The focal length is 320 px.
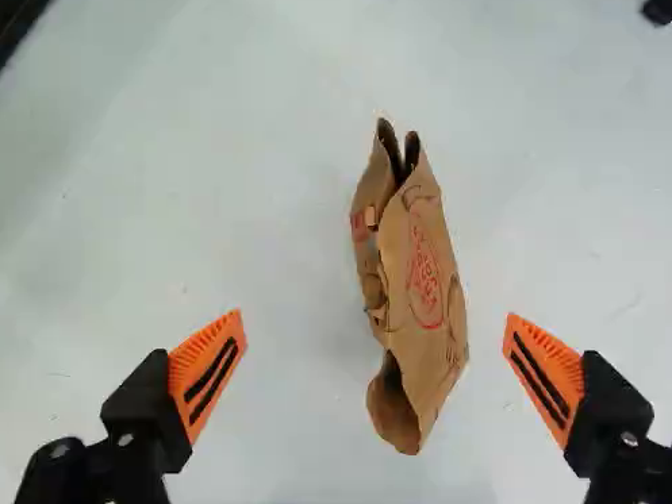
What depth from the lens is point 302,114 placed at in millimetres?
690

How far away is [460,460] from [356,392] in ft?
0.834

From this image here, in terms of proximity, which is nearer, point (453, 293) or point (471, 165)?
point (453, 293)

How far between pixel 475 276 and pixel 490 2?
1.918 feet

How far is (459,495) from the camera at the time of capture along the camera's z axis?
2.066 feet

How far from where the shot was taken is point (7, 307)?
757 mm

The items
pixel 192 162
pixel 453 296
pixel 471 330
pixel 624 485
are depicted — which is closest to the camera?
pixel 624 485

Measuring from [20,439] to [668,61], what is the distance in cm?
160.6

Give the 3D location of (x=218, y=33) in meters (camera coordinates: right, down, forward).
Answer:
(-0.248, -0.468, 0.717)

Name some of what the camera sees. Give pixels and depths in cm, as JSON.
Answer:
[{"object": "bag", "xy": [430, 287], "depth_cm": 49.9}]

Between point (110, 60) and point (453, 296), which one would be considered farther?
point (110, 60)

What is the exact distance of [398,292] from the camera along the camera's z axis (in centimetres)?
37.4

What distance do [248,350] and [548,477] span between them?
671 mm

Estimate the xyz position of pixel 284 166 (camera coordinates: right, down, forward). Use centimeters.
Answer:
(-10.5, -17.8, 69.2)

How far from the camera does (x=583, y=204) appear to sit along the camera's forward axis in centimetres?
61.3

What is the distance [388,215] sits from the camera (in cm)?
35.1

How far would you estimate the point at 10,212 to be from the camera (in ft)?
2.507

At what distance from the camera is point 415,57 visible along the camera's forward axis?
0.663 m
